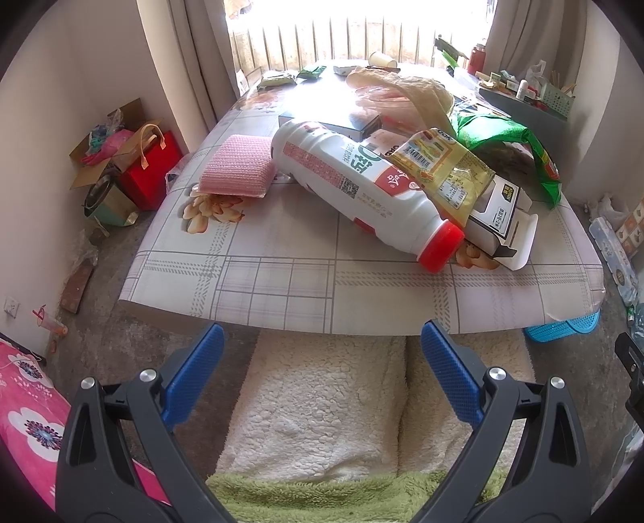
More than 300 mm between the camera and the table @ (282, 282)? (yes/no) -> no
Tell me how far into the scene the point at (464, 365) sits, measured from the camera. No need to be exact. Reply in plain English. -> Its depth is about 72 mm.
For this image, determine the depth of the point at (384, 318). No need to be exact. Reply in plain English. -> 178 mm or so.
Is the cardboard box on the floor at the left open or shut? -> The cardboard box is open, with things sticking out of it.
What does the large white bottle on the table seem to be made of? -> Plastic
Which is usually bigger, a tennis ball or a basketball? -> A basketball
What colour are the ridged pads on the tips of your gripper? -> Blue
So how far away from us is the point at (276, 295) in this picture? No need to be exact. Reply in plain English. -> It's 193 mm away.
